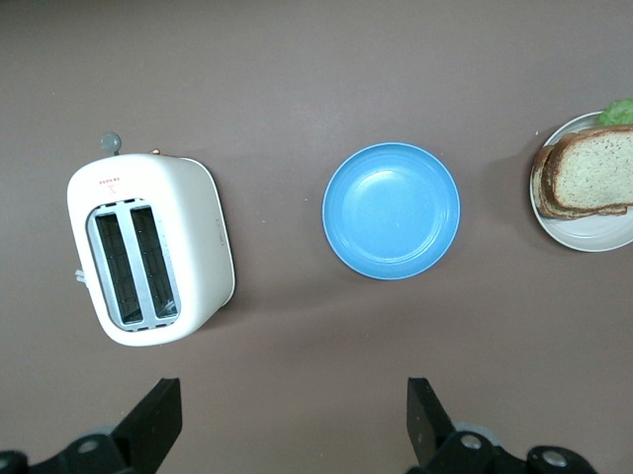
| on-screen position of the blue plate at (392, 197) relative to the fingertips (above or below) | above |
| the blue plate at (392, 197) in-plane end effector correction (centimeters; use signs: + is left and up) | (-11.7, 9.0) |
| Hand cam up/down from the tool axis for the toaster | up |
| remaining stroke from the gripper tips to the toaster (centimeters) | 29.7 |
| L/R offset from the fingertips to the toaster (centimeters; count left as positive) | 19.4 |
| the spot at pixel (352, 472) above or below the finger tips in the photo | below |
